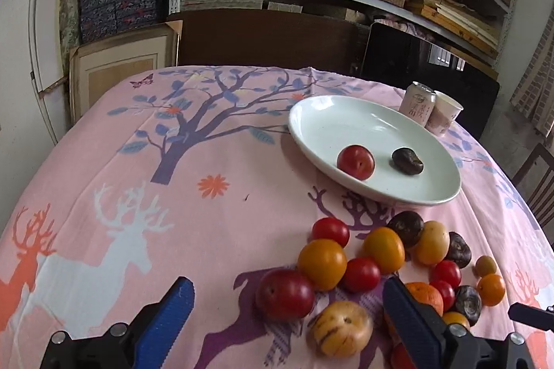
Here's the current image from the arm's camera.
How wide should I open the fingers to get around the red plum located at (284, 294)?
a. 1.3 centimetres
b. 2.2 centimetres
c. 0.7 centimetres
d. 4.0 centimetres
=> d
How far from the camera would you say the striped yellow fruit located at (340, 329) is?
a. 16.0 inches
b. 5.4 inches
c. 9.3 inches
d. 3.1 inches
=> b
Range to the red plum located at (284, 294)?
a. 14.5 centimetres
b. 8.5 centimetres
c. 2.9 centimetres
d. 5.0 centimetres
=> a
